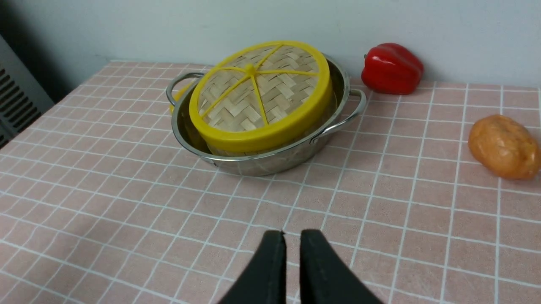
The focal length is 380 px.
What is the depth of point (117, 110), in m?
0.803
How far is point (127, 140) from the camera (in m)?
0.716
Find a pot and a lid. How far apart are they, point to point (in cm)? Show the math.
Pot: at (265, 164), depth ≈ 51.8 cm
Lid: at (260, 99), depth ≈ 53.4 cm
Gap across the image ≈ 9.0 cm
Depth gap = 53.4 - 51.8 = 1.6 cm
Straight-line distance = √(gap across the image² + depth gap²) = √(9.0² + 1.6²) = 9.1 cm
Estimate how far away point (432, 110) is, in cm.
58.7
